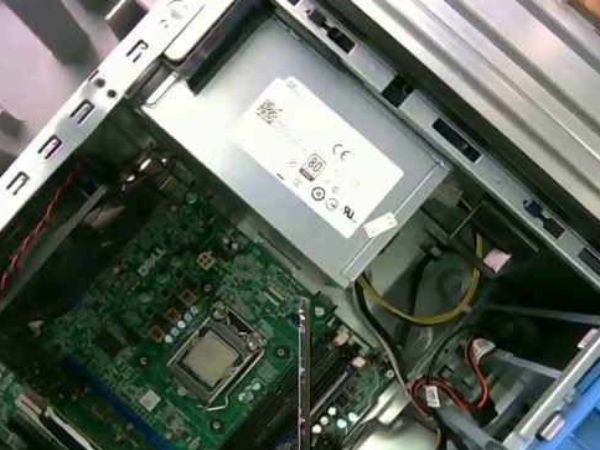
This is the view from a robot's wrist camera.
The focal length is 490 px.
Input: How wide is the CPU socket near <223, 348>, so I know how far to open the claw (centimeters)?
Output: 6.6 centimeters.
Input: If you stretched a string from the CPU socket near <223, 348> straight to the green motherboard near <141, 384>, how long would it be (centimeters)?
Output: 6.9 centimeters.
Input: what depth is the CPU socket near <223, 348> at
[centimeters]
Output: 37.3 centimeters.
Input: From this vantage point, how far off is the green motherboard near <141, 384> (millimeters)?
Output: 377 millimeters.
